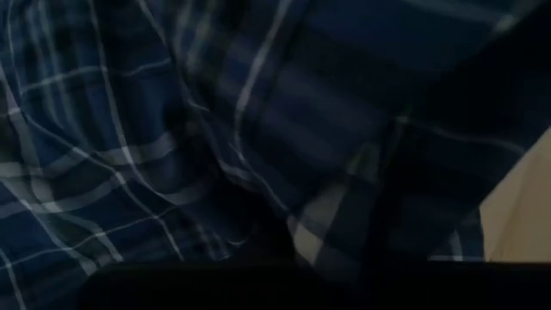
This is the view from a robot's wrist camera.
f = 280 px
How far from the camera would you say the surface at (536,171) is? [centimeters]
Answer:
About 24.3cm
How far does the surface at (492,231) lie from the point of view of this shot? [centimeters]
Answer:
About 24.1cm
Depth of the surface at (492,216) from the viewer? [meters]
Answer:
About 0.241m
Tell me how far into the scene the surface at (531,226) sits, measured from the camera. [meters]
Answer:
About 0.243m
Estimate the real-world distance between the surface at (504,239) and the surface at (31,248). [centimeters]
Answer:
About 35.9cm
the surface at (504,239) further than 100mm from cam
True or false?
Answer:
True
